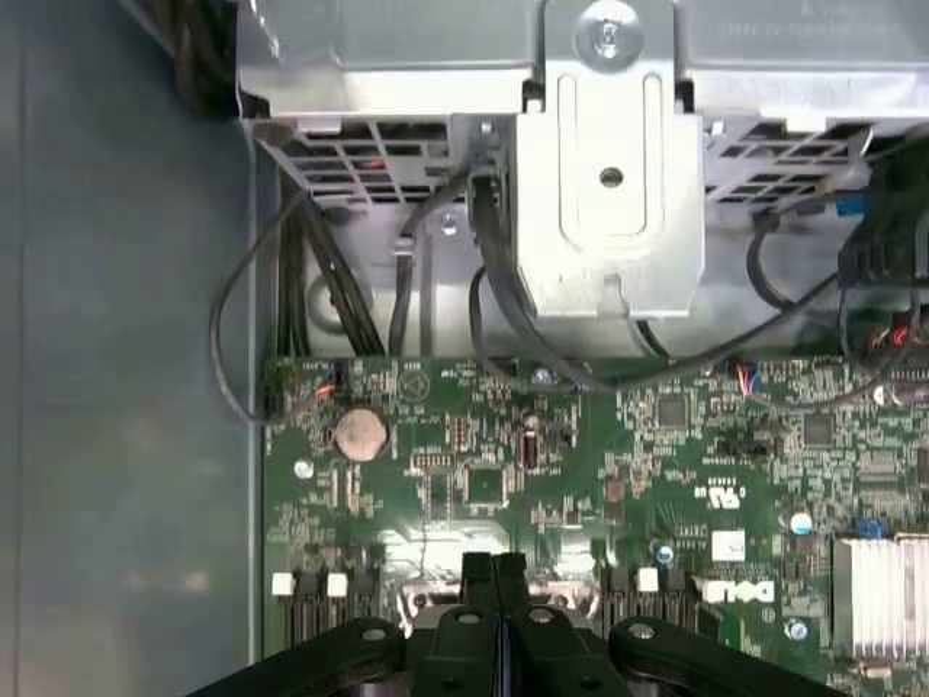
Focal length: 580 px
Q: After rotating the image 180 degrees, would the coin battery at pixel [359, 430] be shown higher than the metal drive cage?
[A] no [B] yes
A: B
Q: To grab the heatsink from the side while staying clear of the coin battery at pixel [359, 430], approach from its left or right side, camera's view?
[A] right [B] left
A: A
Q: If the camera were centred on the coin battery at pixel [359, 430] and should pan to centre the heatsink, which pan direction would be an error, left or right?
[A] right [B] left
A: B
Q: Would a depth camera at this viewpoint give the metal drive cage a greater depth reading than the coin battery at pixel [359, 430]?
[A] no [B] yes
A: A
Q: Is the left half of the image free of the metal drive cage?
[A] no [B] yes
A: B
